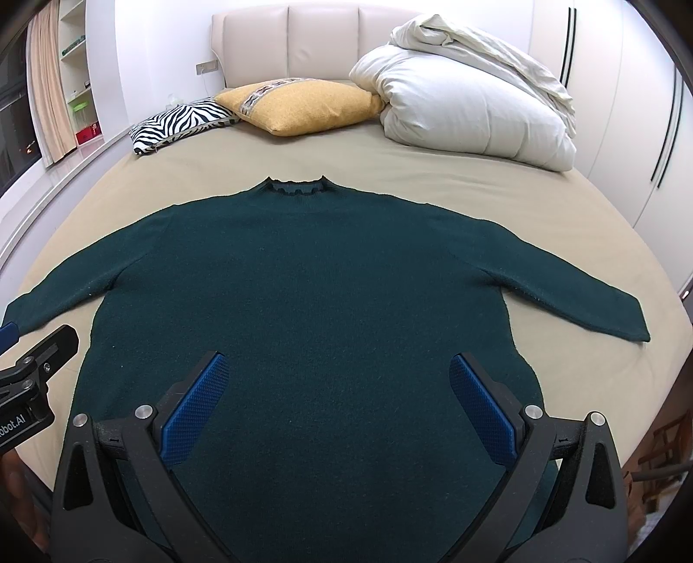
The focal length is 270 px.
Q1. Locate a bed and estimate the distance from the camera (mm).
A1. (497, 190), 461 mm

